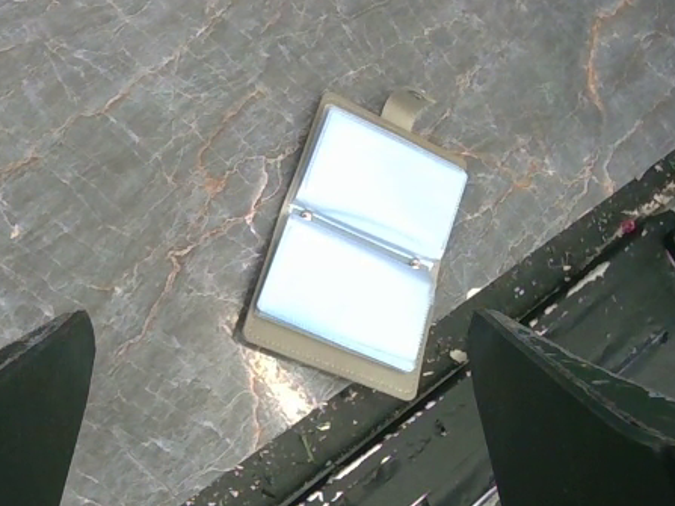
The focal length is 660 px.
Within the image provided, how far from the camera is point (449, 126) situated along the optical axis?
0.43 meters

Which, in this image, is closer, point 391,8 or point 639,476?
point 639,476

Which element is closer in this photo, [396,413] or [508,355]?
[508,355]

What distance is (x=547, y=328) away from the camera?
1.397 ft

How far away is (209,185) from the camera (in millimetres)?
360

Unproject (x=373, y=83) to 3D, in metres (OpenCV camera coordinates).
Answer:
(0.022, -0.107, 0.416)

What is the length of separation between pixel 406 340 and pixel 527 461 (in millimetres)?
252

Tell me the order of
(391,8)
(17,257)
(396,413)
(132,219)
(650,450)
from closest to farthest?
(650,450) → (17,257) → (132,219) → (396,413) → (391,8)

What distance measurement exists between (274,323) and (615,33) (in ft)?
1.17

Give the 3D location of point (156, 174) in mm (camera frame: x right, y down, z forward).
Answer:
(-99, -43, 350)

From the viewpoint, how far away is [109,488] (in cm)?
30.9

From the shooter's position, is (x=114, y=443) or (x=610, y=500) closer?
(x=610, y=500)

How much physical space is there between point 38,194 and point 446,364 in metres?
0.25

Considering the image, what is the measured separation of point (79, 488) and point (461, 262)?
0.25 m

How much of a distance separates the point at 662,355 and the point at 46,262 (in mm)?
391

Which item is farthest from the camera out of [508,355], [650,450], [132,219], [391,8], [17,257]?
[391,8]

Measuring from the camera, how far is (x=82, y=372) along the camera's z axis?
0.14 meters

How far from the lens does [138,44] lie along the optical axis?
36.1 centimetres

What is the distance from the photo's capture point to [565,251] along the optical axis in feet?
1.48

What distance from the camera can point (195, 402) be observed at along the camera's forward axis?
333mm

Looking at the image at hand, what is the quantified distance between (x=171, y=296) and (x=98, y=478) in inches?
3.76

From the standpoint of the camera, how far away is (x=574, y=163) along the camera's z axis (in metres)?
0.46

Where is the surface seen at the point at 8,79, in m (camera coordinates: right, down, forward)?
(-0.173, -0.091, 0.330)
